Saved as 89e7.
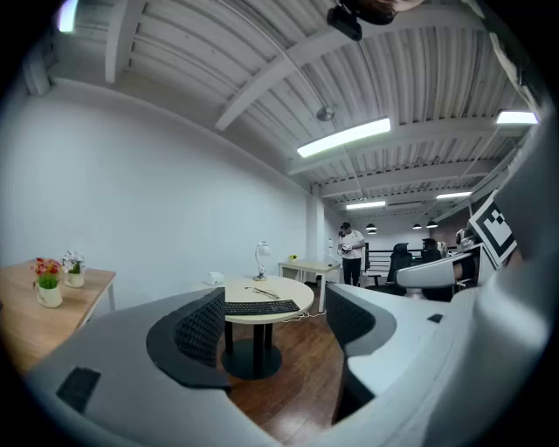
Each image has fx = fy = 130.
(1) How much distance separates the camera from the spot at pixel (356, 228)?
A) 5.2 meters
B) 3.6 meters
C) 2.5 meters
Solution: A
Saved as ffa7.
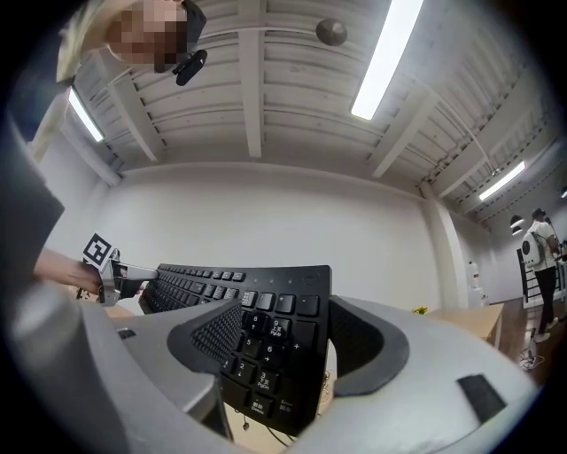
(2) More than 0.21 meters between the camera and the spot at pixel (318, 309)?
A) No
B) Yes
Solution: A
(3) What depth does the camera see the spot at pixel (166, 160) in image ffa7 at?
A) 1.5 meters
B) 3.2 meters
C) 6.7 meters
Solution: A
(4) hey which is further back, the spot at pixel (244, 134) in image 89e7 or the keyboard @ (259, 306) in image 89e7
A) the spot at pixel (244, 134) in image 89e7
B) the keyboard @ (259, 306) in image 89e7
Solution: A
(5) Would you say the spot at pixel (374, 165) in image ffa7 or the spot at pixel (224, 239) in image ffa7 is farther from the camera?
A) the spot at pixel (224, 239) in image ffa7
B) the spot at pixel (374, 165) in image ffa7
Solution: B
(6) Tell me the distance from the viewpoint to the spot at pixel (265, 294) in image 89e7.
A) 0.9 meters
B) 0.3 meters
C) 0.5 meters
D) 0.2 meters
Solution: A
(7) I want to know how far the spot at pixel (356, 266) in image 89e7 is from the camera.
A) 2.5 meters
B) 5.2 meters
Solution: A
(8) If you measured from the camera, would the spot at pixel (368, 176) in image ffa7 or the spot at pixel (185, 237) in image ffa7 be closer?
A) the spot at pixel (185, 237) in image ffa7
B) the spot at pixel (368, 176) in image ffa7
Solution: A
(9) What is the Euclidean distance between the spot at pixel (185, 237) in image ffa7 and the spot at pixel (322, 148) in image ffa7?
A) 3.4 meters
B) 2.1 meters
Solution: B
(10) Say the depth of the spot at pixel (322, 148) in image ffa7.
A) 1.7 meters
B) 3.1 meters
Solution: A
